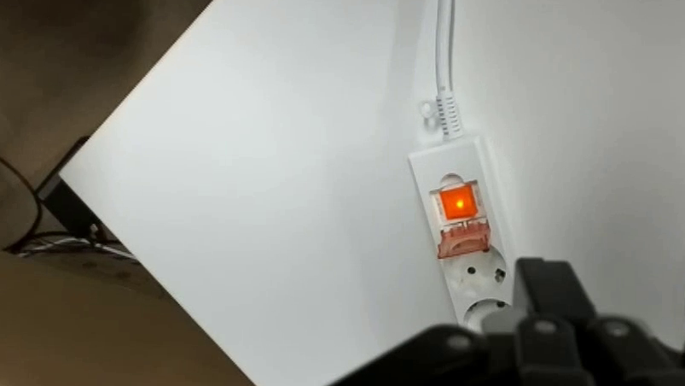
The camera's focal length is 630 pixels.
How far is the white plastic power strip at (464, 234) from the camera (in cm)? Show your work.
Real span ~ 4.9 cm
Opposite edges: (433, 243), (505, 223)
Span in the image = sqrt((505 - 433)**2 + (243 - 223)**2) = 75 px
Depth = focal length * real span / span in the image = 630 * 4.9 / 75 = 41.2 cm
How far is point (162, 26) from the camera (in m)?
1.27
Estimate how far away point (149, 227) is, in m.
0.49
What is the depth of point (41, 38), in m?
1.33
